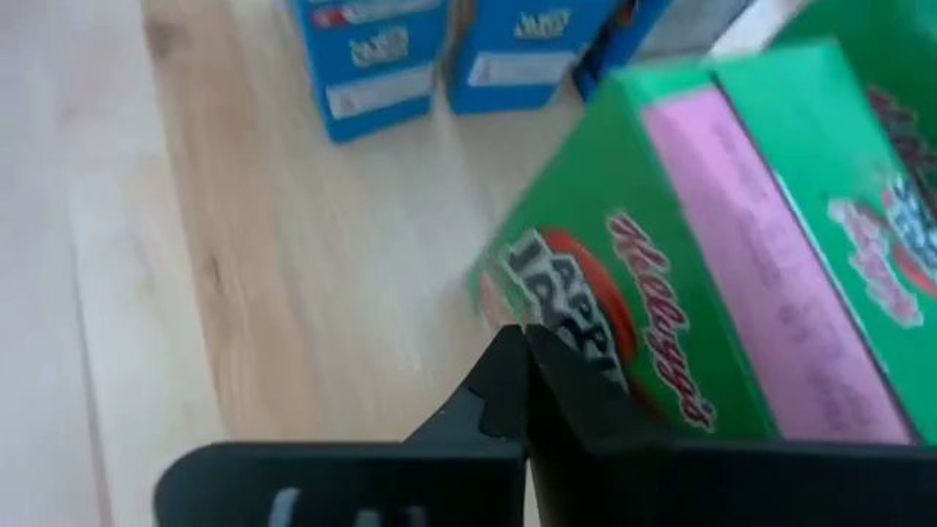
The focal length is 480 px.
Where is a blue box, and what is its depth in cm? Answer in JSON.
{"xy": [372, 38], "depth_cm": 13.1}
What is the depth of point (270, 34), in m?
0.193
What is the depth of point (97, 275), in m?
0.198
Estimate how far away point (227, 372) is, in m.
0.196
